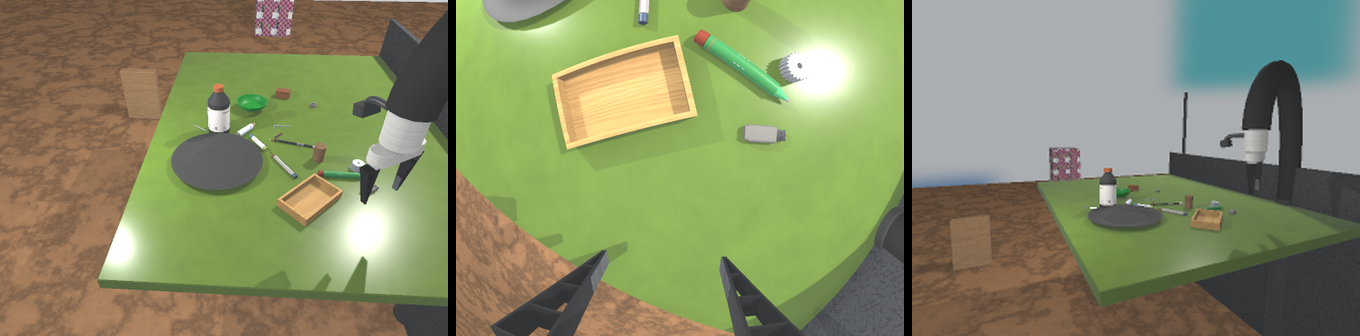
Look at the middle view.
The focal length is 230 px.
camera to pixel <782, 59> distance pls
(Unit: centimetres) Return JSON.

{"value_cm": 21.3}

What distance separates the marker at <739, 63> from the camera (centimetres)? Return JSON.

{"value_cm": 20.4}

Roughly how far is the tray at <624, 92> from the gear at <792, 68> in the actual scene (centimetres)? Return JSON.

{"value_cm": 17.8}

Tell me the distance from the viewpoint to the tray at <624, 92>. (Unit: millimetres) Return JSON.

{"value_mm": 222}

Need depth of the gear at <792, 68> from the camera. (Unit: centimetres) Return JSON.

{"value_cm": 19.8}

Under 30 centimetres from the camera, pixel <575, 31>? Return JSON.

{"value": true}

